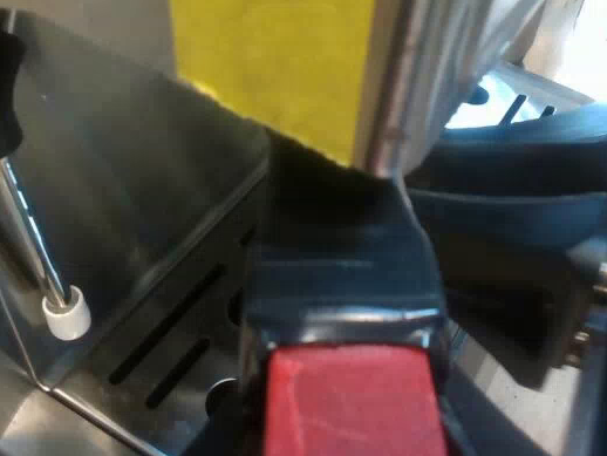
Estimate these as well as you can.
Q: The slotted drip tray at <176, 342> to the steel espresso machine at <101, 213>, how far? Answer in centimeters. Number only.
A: 5.8
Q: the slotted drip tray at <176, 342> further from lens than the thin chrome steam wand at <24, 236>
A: Yes
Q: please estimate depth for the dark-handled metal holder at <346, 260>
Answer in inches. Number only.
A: 3.6
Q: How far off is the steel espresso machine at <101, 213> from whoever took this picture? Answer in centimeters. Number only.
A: 24.1
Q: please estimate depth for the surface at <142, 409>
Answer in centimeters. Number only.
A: 24.7
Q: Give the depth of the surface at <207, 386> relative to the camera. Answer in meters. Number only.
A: 0.255
